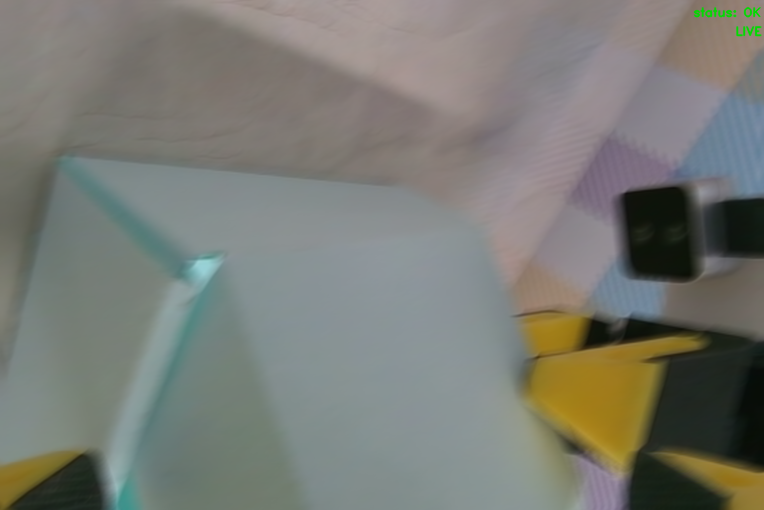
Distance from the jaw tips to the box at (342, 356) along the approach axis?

22 millimeters

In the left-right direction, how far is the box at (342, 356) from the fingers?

5 millimeters left

